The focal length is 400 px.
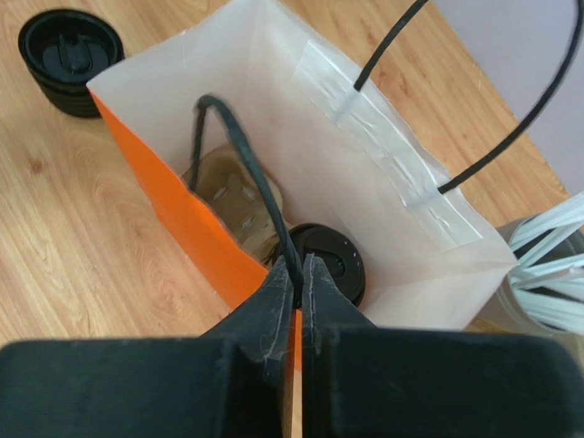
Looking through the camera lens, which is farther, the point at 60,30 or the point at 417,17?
the point at 417,17

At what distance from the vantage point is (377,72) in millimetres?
551

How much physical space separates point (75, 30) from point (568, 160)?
0.630 meters

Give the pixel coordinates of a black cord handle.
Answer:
[249, 163]

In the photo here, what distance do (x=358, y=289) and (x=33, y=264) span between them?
0.324 m

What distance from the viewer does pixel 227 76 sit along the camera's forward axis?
28.6 centimetres

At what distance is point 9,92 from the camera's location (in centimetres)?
44.2

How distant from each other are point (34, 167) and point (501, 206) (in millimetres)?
571

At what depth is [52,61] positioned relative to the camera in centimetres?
39.6

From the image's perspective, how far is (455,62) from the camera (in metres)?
0.586

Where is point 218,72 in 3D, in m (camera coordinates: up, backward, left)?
(0.100, -0.275, 0.050)

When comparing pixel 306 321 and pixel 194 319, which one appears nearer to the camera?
pixel 306 321

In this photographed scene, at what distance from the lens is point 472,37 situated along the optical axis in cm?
58.0

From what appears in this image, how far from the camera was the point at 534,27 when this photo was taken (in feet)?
1.645

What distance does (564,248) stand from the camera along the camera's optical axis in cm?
37.8

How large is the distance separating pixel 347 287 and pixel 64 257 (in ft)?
0.954

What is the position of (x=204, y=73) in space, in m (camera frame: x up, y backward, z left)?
(0.096, -0.265, 0.057)

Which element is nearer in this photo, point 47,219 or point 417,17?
point 47,219
